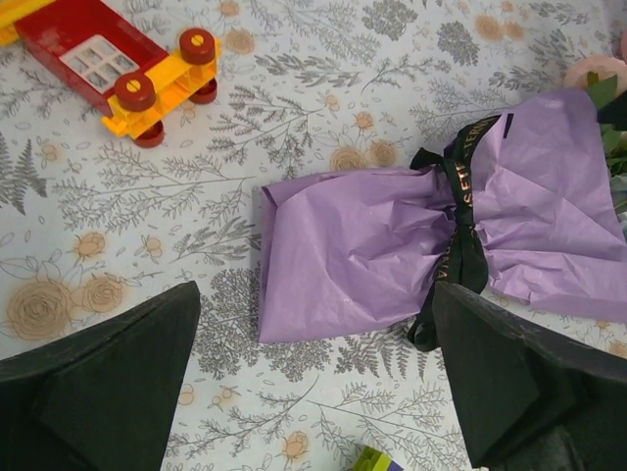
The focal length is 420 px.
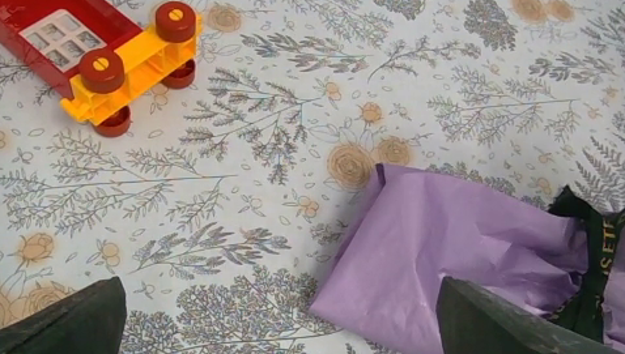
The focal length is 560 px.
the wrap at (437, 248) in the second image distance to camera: 39 cm.
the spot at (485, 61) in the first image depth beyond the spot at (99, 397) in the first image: 42 cm.
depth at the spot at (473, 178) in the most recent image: 48 cm.
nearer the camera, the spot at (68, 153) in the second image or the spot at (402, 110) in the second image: The spot at (68, 153) in the second image.
